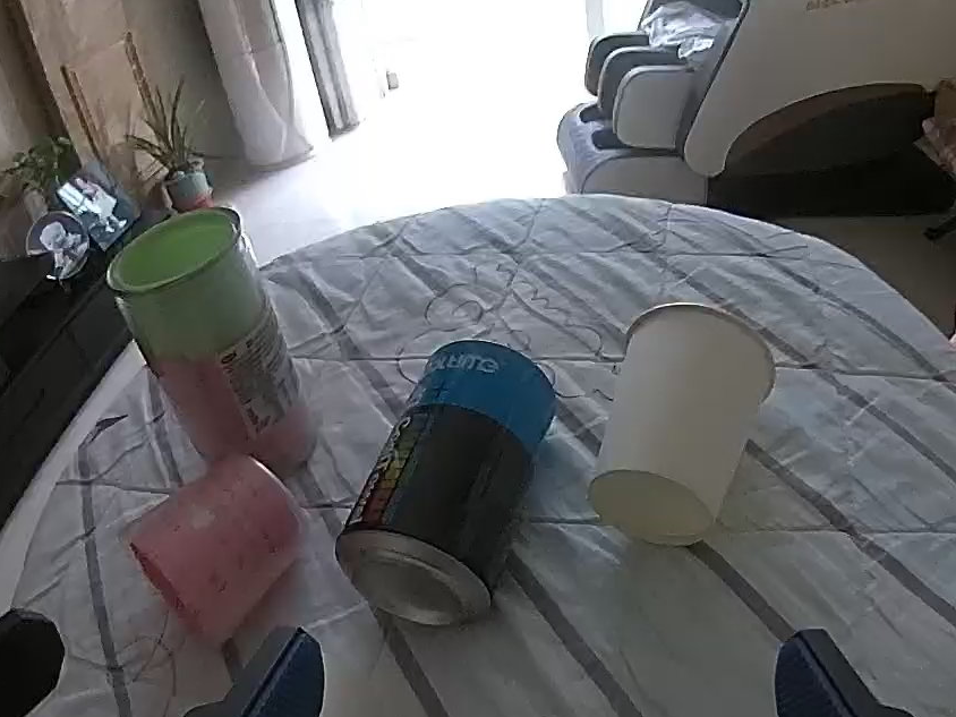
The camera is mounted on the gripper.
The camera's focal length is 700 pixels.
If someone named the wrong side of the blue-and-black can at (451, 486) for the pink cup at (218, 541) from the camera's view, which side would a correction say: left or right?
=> Left
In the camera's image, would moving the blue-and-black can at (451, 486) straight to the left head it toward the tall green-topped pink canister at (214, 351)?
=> Yes
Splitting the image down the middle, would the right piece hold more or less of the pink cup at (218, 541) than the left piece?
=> Less
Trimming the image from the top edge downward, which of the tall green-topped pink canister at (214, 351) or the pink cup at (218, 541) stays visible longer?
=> The pink cup
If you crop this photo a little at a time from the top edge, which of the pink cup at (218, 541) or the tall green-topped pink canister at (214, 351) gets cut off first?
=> The tall green-topped pink canister
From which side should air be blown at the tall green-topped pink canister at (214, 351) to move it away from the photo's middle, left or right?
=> Right
